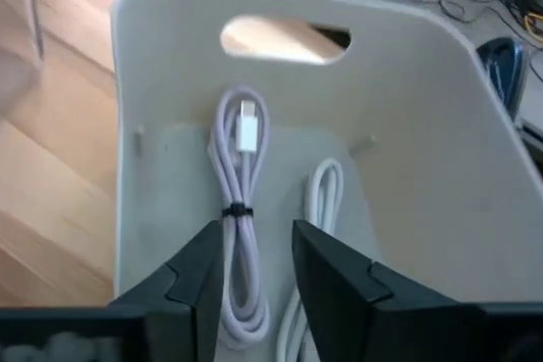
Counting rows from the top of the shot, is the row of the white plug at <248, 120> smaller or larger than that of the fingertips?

Smaller

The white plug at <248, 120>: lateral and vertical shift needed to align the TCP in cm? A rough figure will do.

Left: 0cm, then up: 3cm

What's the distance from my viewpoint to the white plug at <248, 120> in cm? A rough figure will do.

16cm

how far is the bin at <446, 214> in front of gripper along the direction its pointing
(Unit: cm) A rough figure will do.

4cm

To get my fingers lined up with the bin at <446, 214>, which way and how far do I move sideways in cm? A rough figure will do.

Right: 9cm

